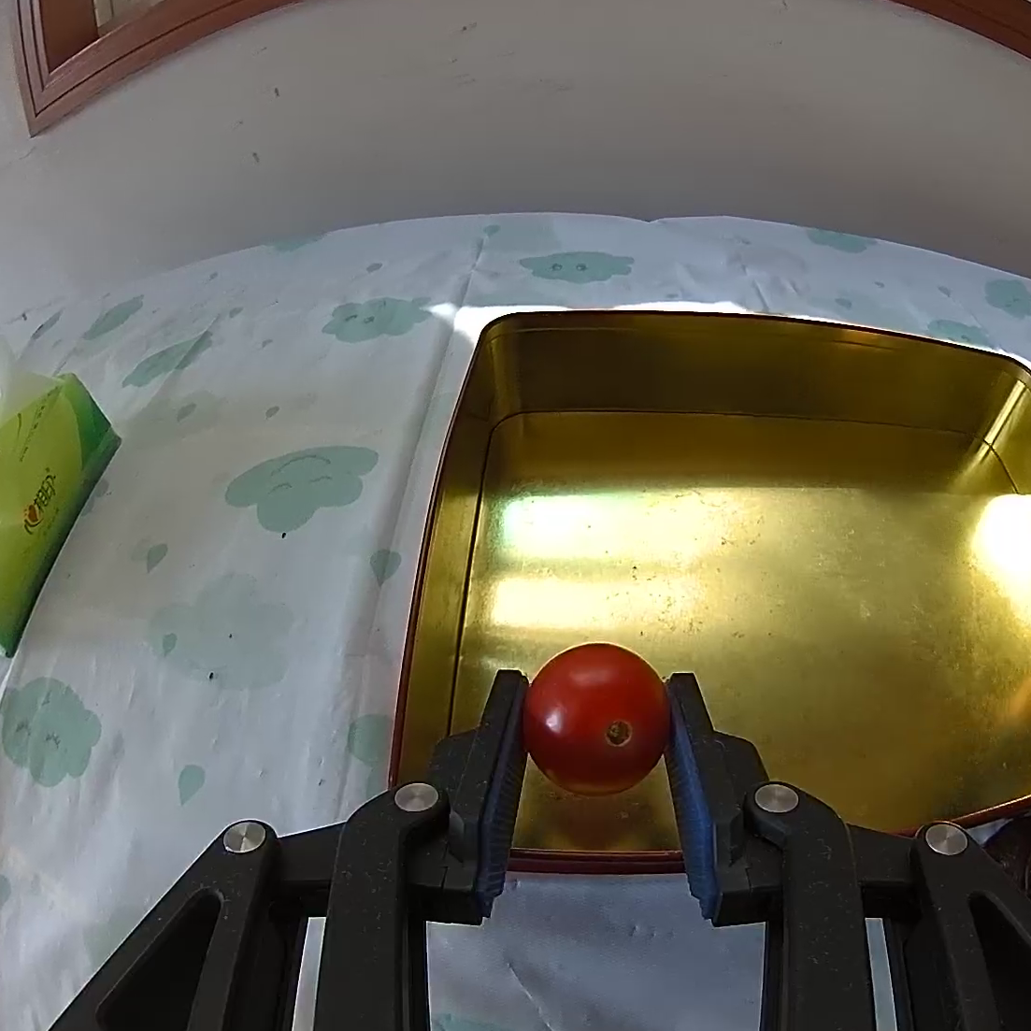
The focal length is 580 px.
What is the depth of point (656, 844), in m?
0.13
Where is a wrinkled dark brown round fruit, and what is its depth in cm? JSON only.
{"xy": [1027, 848], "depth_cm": 10.7}
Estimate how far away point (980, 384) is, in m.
0.20
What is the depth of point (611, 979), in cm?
11.2
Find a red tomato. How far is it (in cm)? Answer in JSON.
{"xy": [596, 713], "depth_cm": 9.8}
